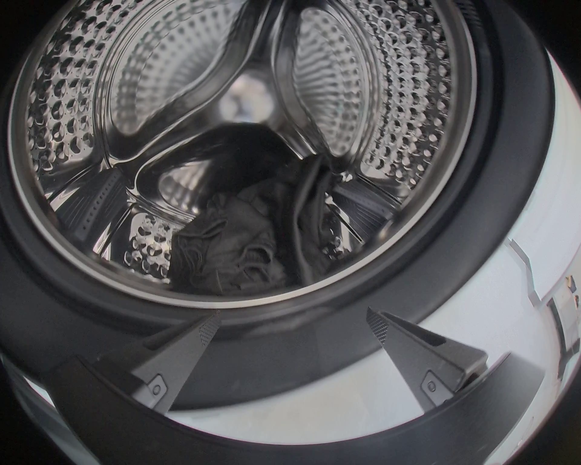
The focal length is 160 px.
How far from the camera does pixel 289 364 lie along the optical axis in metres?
0.091

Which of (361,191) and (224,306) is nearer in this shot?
(224,306)

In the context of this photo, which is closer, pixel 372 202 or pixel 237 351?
pixel 237 351

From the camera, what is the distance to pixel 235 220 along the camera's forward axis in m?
0.167

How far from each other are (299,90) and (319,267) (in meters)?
0.250

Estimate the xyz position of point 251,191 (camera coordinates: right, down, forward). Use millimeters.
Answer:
(-49, -51, 193)

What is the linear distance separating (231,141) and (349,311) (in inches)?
10.78

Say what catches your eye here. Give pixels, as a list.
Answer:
- drum (375, 91)

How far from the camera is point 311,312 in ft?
0.415

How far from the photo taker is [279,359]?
9.4 centimetres

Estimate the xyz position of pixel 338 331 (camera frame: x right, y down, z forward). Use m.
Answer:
(0.038, 0.080, 0.111)

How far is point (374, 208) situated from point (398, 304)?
0.541 ft

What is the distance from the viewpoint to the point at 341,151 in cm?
30.5

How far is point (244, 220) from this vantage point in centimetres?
16.9

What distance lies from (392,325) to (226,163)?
0.959 ft

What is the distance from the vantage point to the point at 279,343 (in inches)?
4.12

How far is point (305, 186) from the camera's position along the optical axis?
151 mm

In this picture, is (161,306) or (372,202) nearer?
(161,306)
